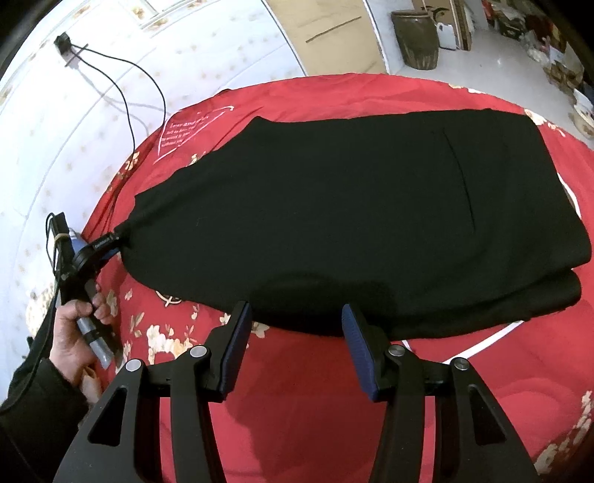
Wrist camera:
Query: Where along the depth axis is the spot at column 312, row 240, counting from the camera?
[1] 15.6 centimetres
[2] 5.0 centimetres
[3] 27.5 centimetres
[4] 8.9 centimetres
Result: 1
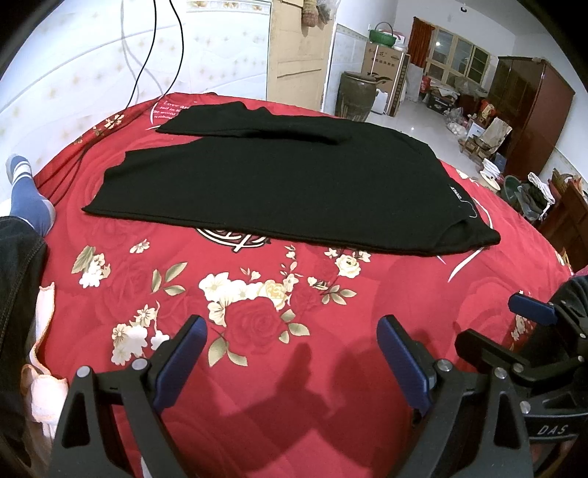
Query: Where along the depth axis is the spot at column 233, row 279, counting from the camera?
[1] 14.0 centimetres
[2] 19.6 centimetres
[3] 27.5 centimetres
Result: 2
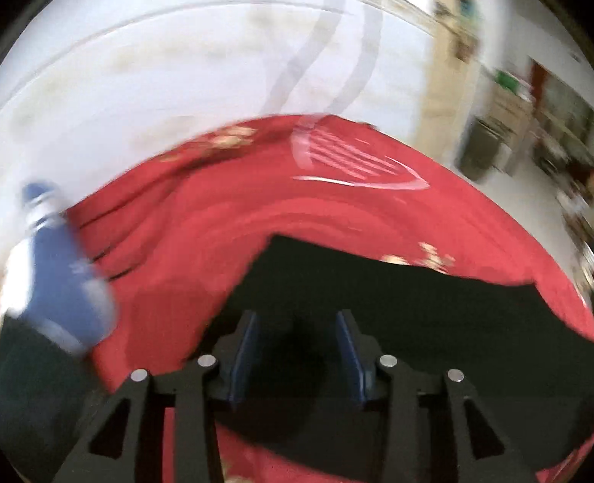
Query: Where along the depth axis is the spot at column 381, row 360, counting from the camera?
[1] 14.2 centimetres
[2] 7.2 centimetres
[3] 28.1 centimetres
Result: 2
